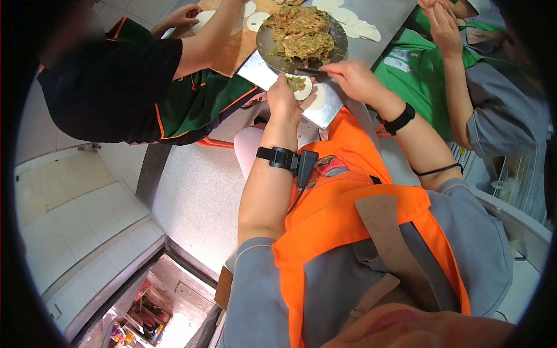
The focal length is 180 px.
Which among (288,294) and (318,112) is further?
(318,112)

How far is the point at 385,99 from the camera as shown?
266 mm

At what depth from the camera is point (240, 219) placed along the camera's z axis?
1.049 feet

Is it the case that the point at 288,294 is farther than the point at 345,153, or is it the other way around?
the point at 345,153

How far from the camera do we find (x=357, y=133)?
0.497 meters

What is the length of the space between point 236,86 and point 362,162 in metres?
0.432

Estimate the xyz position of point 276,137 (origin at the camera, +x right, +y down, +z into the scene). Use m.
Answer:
(-0.017, -0.077, 0.316)

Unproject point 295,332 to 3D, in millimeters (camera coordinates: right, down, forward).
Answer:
(10, 158, 134)

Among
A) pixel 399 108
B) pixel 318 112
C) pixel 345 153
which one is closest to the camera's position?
pixel 399 108

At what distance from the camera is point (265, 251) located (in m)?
0.248

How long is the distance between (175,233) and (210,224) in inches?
16.36

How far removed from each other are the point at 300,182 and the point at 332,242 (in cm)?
14.3

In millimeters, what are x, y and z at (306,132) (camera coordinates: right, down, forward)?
(122, -280, 1030)

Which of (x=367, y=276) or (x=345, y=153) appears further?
(x=345, y=153)

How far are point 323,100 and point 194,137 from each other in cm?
43.8

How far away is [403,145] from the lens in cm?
29.4

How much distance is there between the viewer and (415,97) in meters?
0.387

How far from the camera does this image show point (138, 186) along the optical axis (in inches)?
48.35

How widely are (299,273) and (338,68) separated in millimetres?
368

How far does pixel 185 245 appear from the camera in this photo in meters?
1.298

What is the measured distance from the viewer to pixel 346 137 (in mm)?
521

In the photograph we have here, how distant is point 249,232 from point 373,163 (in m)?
0.399

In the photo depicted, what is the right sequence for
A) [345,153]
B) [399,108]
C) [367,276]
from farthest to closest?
[345,153], [399,108], [367,276]
